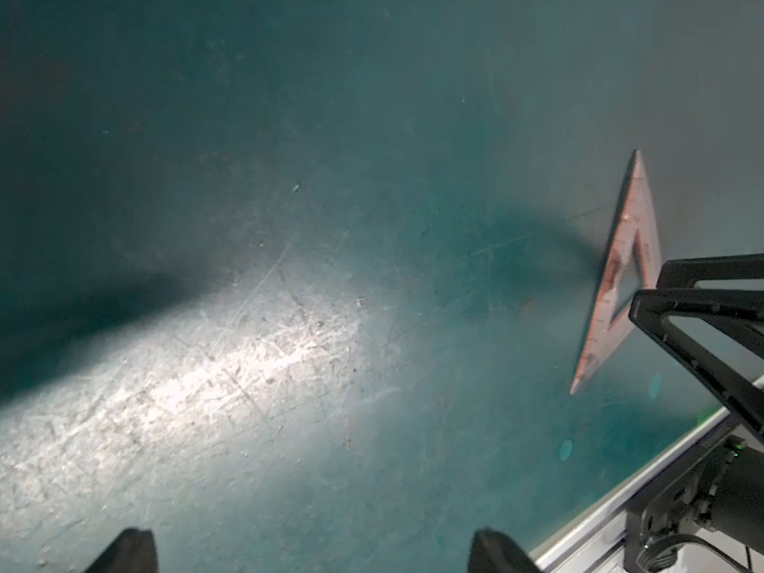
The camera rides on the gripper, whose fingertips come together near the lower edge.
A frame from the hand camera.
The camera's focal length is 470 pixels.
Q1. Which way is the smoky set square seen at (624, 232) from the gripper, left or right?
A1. Right, as far as I can tell.

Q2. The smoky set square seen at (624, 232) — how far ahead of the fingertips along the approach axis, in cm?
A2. Still 16.7 centimeters.

